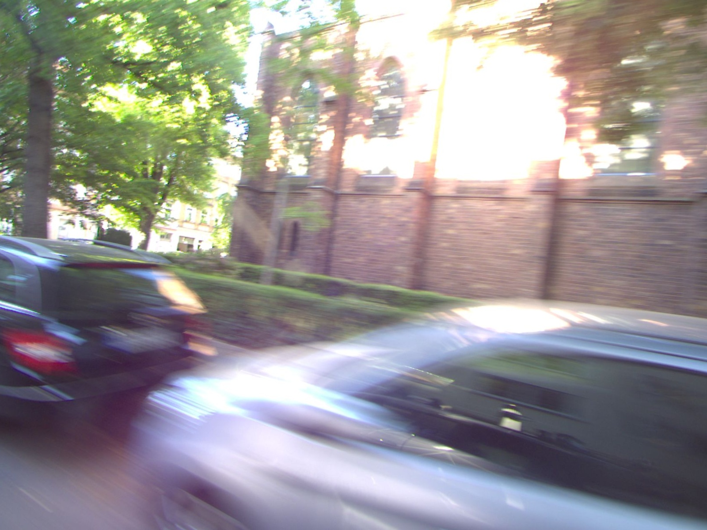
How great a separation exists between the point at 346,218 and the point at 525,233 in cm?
810

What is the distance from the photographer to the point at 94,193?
20193 millimetres

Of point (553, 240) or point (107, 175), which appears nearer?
point (553, 240)

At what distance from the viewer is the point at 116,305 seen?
10.9 ft

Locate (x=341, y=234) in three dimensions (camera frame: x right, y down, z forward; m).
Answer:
(-0.56, -1.38, 20.89)

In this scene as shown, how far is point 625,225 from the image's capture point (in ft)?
49.8

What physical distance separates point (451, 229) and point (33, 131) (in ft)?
49.5

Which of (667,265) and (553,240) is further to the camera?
(553,240)

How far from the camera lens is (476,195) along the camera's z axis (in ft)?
58.4

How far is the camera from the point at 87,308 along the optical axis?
314cm

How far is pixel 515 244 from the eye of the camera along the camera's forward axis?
16.9 metres

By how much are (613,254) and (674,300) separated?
7.41 ft

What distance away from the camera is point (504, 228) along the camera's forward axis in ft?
56.2

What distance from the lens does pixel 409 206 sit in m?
18.0

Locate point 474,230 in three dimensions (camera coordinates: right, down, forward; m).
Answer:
(4.88, -1.35, 17.72)

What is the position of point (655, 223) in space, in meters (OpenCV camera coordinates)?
(10.06, -1.31, 14.72)

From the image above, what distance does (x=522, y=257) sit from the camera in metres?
16.6

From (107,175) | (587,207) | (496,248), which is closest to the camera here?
(587,207)

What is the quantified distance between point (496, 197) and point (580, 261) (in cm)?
384

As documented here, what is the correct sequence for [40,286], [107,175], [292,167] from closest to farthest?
[40,286] < [292,167] < [107,175]

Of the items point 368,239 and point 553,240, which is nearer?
point 553,240

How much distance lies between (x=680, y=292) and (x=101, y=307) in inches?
654

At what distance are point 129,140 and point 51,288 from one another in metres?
17.9
